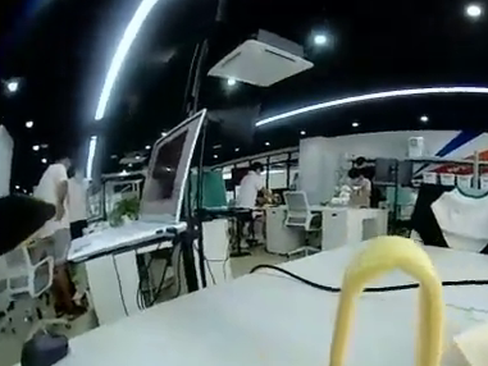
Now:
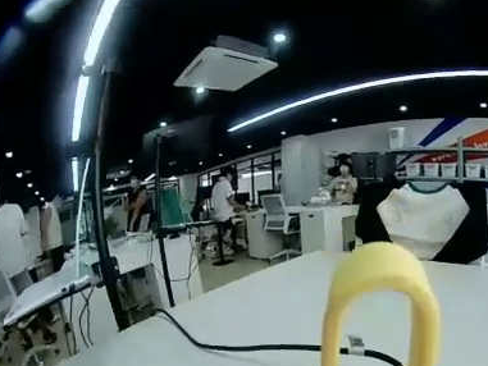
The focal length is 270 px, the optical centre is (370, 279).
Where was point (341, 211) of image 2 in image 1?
[361, 213]
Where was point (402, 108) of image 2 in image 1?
[423, 118]
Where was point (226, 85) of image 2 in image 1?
[259, 79]
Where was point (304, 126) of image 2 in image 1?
[326, 128]
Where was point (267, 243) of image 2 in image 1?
[286, 239]
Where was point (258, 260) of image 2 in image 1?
[275, 254]
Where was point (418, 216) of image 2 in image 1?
[466, 216]
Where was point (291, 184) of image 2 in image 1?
[307, 184]
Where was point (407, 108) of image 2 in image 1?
[428, 118]
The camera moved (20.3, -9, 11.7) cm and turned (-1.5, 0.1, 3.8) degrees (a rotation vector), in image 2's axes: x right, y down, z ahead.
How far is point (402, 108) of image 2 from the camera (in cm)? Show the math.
Same point in image 1: (423, 118)
Lens distortion: too large to triangulate
Depth by eye: about 427.7 cm
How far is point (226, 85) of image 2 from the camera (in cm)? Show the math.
Same point in image 1: (259, 79)
Lens distortion: too large to triangulate
Depth by eye: about 224.8 cm
